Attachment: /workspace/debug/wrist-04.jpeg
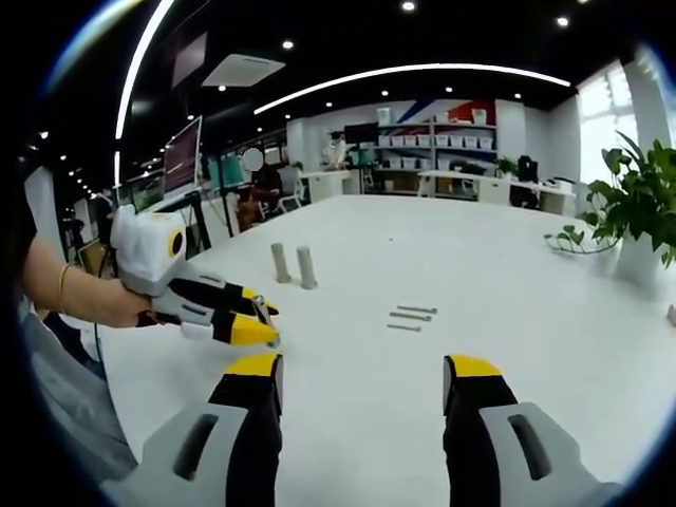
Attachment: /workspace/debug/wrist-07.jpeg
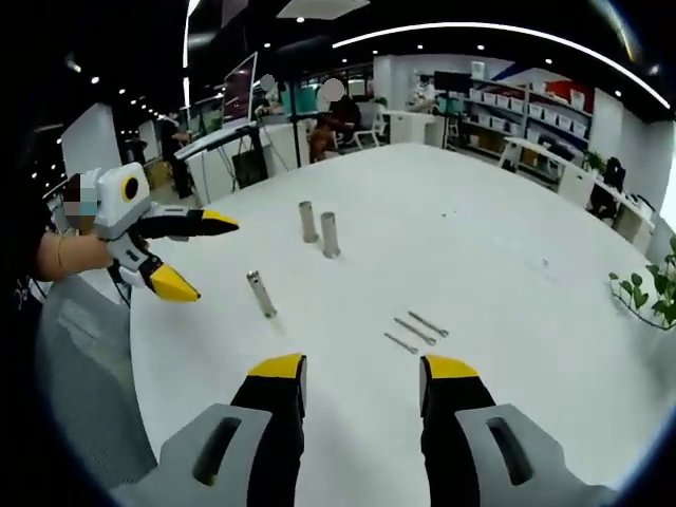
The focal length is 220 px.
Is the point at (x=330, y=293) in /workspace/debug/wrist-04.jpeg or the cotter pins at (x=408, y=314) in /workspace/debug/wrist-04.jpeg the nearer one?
cotter pins at (x=408, y=314) in /workspace/debug/wrist-04.jpeg
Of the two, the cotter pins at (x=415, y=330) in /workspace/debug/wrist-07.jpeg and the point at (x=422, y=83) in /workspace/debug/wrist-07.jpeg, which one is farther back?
point at (x=422, y=83) in /workspace/debug/wrist-07.jpeg
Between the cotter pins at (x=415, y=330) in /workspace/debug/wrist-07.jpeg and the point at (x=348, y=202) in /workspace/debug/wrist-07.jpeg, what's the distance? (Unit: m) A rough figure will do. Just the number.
0.3
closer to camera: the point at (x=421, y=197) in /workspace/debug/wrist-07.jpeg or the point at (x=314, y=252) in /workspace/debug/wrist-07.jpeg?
point at (x=314, y=252) in /workspace/debug/wrist-07.jpeg
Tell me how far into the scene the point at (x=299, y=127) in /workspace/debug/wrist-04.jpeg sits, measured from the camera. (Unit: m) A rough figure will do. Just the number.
5.3
